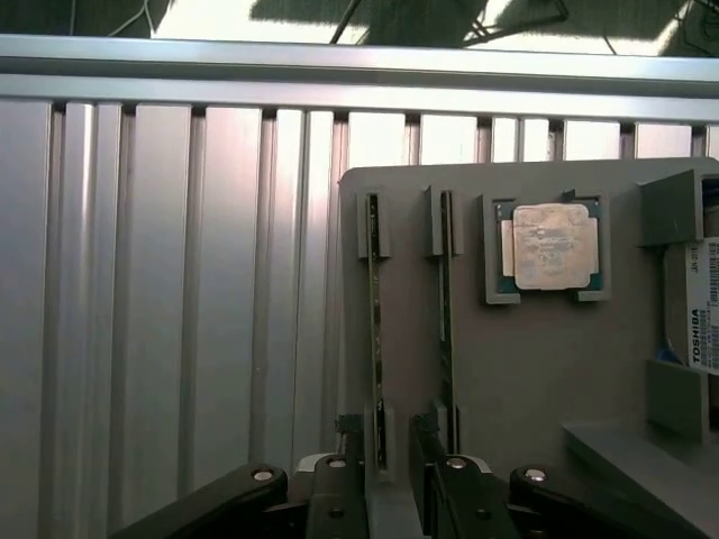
The distance separating the labelled drive at (699, 320) and the square silver processor at (549, 247) is roughly 74 millimetres.
The distance from the camera to the labelled drive at (699, 320) is 204 millimetres.
The distance between the lens and the grey holder tray at (539, 371) is 236 millimetres.
Side to side, the width of the square silver processor at (549, 247) is about 42 millimetres.
